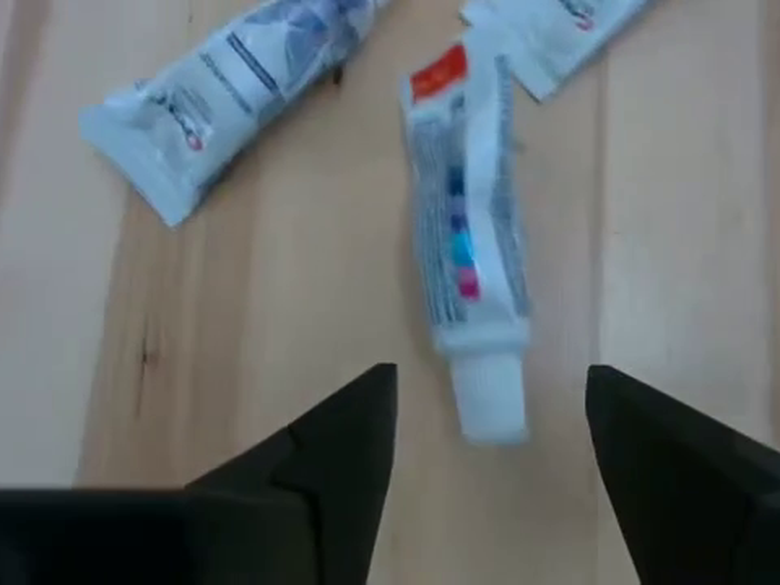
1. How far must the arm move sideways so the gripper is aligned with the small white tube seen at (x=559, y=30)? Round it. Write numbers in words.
two centimetres right
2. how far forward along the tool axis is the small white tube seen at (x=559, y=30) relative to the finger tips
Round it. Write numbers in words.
seven centimetres
